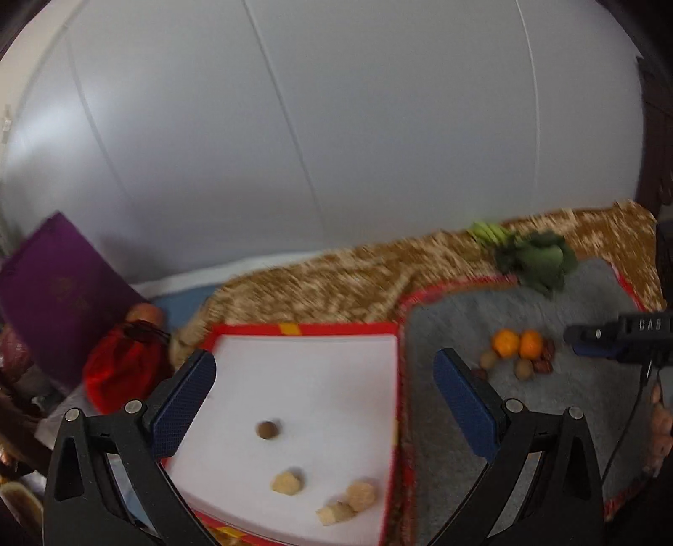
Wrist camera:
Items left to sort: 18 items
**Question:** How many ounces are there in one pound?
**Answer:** 16 ounces

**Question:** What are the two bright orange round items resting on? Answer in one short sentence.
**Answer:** They are resting on the grey cloth.

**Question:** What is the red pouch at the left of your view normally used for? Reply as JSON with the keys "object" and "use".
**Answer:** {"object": "red pouch", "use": "holding and carrying small items"}

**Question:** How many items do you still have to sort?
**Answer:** 18 items

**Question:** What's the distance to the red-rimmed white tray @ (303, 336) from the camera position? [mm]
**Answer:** The red-rimmed white tray @ (303, 336) sits about 326 mm away.

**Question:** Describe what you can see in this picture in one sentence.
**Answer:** Between the gripper's fingers and around them are a white surface with a red border holding a few small lumps, a grey cloth with orange and brown round items and leafy greens, a patterned gold-brown cloth, and a red pouch by a purple panel, all in front of a pale wall.

